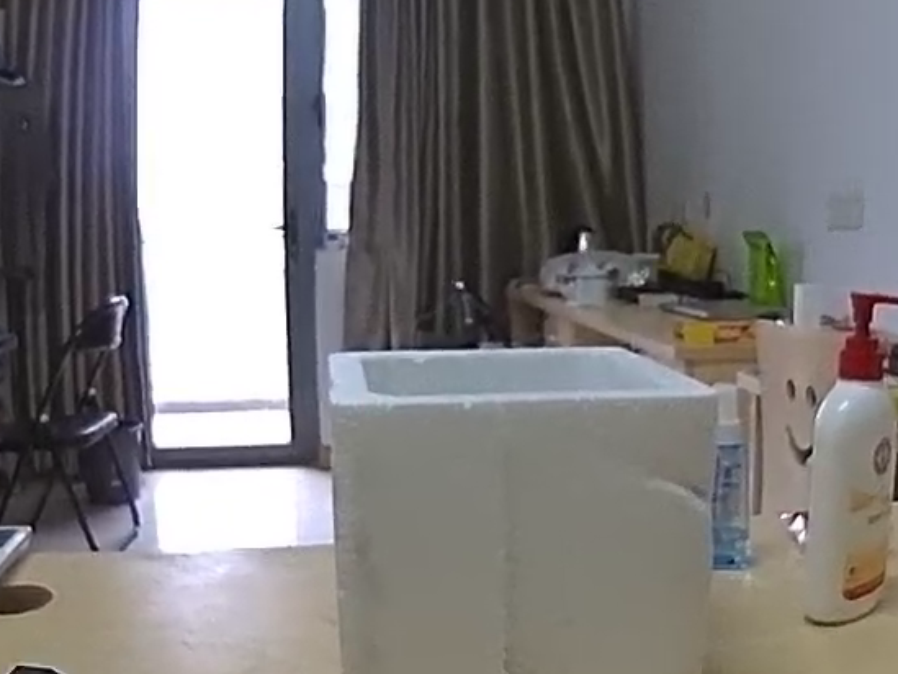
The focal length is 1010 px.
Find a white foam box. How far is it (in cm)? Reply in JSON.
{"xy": [517, 498], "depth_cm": 44.9}
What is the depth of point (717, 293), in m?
3.049
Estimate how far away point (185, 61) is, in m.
3.809
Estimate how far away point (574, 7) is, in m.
3.860
